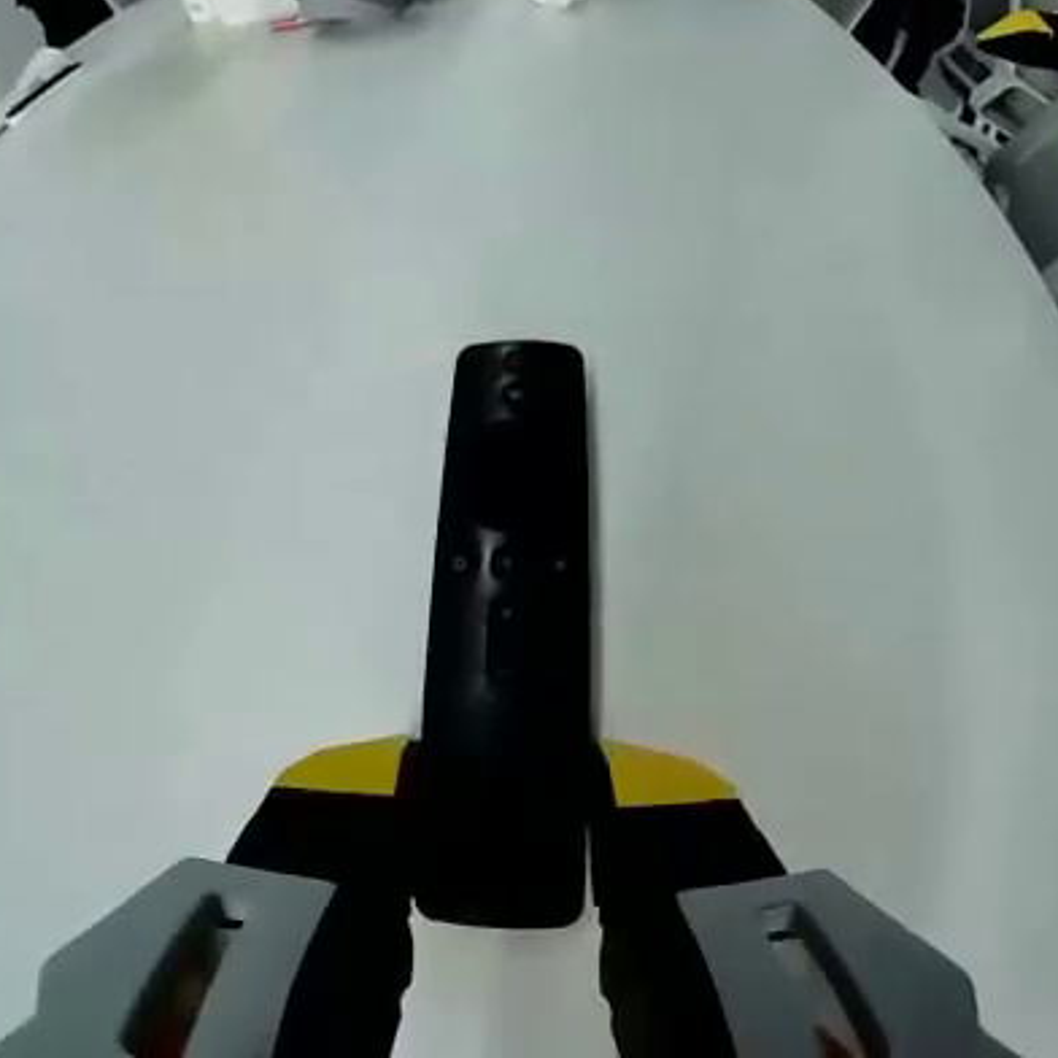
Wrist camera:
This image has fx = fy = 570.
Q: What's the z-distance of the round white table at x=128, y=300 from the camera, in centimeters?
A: 19.4 centimeters
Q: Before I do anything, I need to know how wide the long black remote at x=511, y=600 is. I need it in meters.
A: 0.033 meters
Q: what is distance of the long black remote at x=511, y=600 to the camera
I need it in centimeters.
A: 11.3 centimeters
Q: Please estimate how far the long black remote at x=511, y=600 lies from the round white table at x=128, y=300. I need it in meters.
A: 0.203 meters
